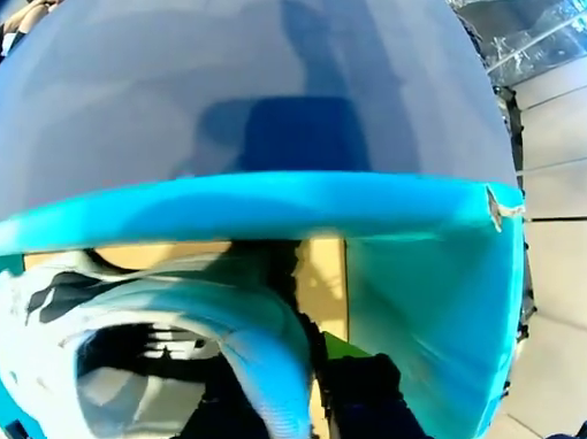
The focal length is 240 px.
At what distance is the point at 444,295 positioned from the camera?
0.206ft

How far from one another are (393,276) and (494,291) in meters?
0.060

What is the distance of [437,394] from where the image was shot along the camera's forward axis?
5.9 cm

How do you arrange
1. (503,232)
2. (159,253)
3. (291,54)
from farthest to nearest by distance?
(291,54)
(159,253)
(503,232)

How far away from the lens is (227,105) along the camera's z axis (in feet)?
0.584

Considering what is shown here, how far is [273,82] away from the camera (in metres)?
0.182

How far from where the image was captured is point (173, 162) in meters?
0.172

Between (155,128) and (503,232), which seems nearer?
(503,232)

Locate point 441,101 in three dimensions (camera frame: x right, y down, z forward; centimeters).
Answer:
(14.9, -12.5, 19.5)

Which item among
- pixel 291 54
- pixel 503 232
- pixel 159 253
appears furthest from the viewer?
pixel 291 54

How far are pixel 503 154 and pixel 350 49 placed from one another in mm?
209

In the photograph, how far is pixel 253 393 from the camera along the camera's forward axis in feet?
0.178

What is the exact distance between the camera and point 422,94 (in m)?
0.194

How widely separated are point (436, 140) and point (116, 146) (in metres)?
0.291

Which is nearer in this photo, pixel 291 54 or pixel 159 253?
pixel 159 253

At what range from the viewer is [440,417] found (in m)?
0.054

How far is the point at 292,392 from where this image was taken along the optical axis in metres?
0.057

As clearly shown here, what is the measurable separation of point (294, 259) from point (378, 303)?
0.070 metres

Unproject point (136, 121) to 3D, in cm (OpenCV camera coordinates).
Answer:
(-14.0, -9.1, 17.2)

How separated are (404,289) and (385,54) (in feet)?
0.751

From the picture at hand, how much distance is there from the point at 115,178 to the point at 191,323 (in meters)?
0.171

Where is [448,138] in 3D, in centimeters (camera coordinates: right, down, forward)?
(14.8, -8.2, 19.2)

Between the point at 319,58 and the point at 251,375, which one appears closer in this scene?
the point at 251,375
